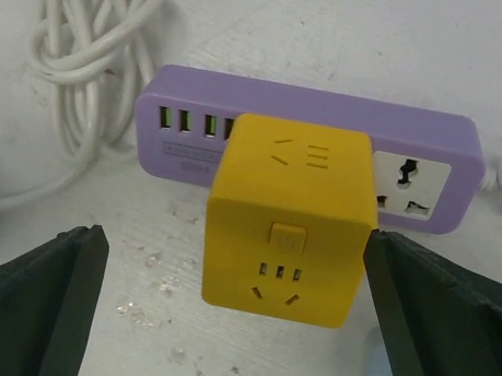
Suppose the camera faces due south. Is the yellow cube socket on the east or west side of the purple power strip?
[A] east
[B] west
B
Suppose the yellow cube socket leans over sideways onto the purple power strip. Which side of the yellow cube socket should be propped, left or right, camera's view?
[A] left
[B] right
A
